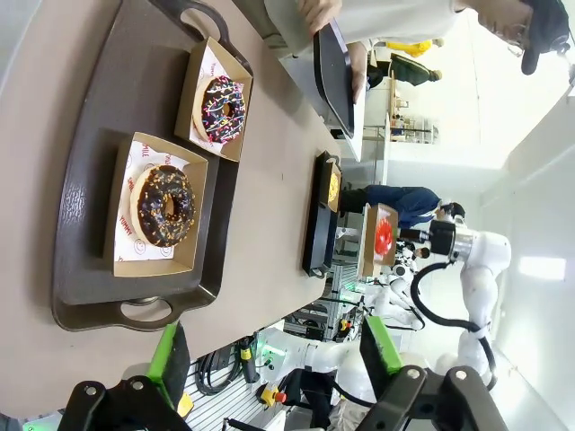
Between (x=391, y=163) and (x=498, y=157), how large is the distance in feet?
5.08

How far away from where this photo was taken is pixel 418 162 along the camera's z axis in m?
4.17

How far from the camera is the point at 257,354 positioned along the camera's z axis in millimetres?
1070

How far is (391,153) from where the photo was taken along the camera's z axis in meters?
4.33

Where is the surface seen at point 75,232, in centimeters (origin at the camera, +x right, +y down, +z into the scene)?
(-20.3, 1.0, 27.7)

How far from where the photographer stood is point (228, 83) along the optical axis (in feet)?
1.37

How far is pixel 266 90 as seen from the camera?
637mm

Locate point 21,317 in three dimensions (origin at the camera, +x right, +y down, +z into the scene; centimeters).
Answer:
(-23.9, 8.7, 22.0)

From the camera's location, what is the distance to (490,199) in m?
4.09

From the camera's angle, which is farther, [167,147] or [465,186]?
[465,186]

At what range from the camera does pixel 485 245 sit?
71.9 cm

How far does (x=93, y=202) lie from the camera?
0.967 feet

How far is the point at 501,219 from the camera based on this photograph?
3.57 metres

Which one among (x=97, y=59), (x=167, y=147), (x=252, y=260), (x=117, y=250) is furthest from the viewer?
(x=252, y=260)

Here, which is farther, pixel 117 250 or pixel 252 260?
pixel 252 260

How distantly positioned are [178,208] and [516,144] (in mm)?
4312

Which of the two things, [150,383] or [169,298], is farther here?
[169,298]

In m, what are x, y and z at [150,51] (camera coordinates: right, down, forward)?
(-0.157, -0.203, 0.330)

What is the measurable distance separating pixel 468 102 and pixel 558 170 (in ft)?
7.42

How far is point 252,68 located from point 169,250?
1.260 feet

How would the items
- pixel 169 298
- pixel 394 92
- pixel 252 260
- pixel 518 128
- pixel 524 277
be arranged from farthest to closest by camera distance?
pixel 394 92 > pixel 518 128 > pixel 524 277 > pixel 252 260 > pixel 169 298

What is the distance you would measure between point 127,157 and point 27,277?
15.3cm

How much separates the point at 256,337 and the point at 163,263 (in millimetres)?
755
